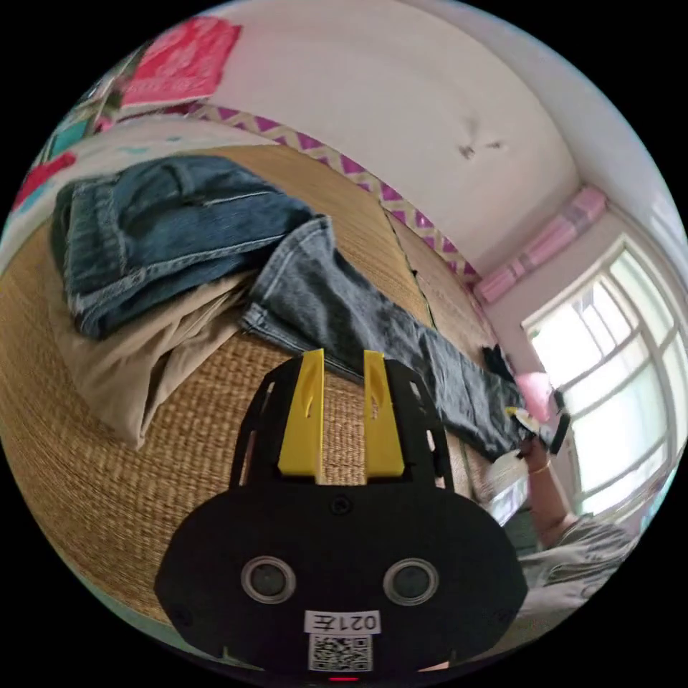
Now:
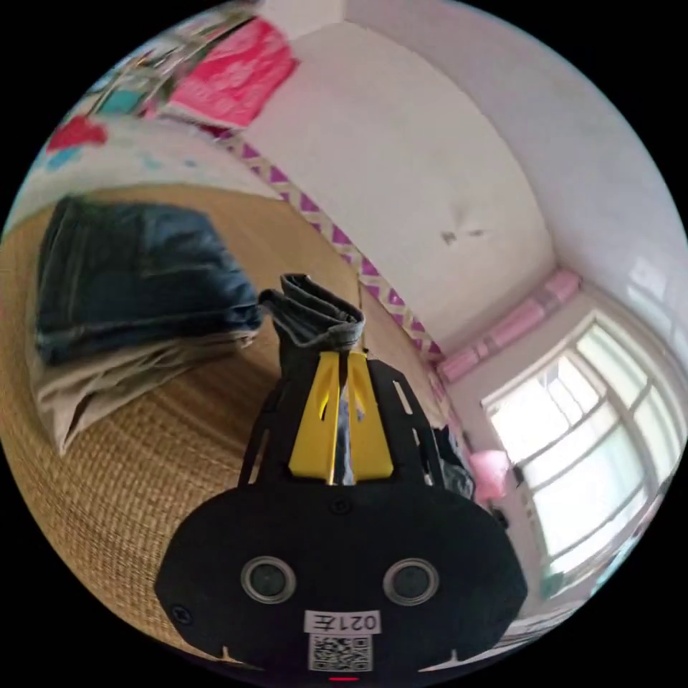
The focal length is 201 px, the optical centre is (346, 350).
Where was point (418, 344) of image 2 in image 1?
[452, 266]
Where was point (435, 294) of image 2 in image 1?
[463, 213]
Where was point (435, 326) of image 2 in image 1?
[467, 246]
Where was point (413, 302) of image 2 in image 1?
[442, 222]
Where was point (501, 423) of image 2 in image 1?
[540, 347]
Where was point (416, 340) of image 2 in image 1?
[449, 262]
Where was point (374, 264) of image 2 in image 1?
[394, 188]
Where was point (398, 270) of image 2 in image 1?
[420, 191]
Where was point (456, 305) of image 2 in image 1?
[486, 223]
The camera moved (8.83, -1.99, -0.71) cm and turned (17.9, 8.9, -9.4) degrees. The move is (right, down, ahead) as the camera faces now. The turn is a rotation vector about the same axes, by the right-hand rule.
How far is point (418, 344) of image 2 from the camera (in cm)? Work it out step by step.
Same point in image 1: (452, 266)
Lens distortion: too large to triangulate
Depth ≈ 264.6 cm
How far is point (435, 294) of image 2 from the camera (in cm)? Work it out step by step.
Same point in image 1: (463, 213)
Lens distortion: too large to triangulate
Depth ≈ 225.9 cm
